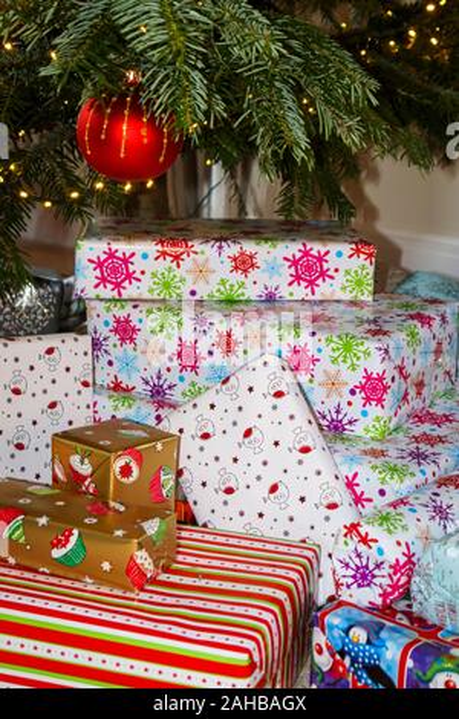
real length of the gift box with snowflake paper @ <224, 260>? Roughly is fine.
0.3 meters.
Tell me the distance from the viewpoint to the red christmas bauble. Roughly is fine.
1.2 meters.
